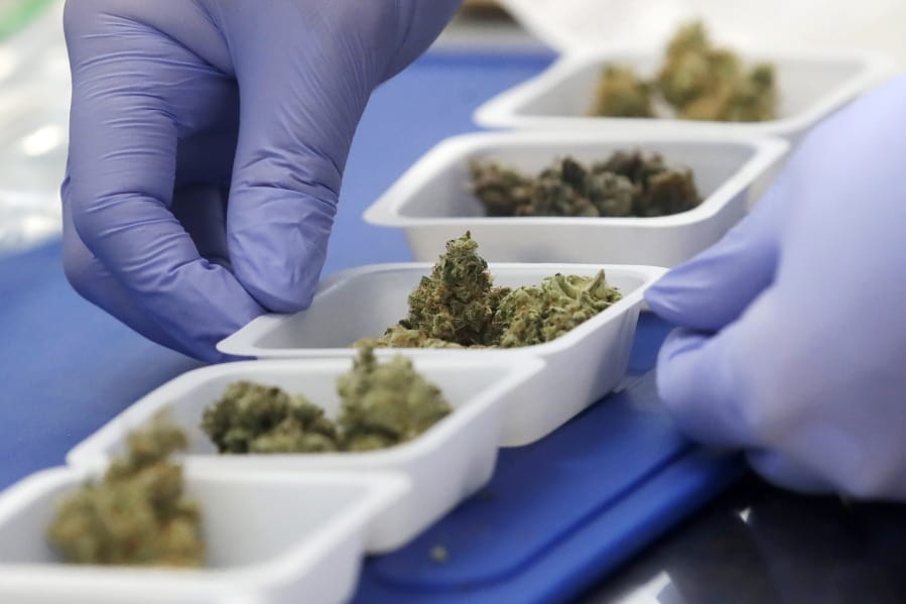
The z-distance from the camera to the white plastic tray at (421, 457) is 0.377 m.
